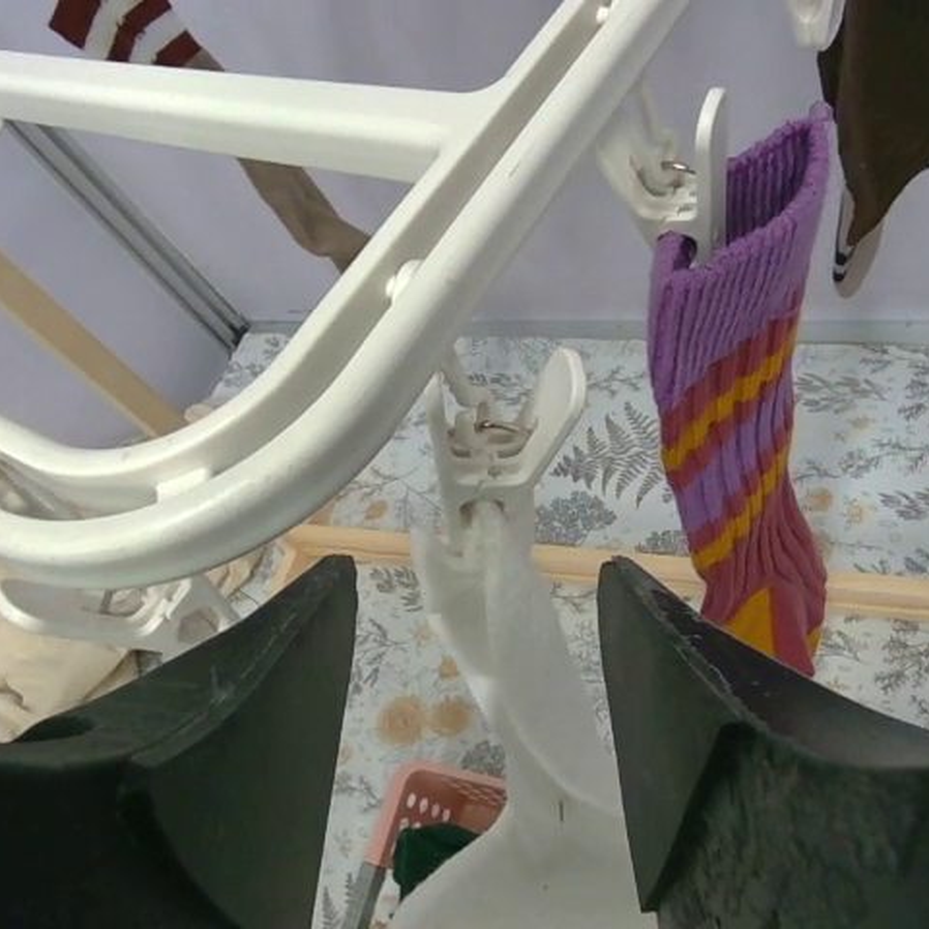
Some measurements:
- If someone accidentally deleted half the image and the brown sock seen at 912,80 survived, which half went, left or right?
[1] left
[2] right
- [1] left
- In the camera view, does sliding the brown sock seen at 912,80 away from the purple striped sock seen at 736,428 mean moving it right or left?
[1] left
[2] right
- [2] right
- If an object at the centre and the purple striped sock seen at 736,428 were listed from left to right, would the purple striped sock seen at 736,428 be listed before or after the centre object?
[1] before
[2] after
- [2] after
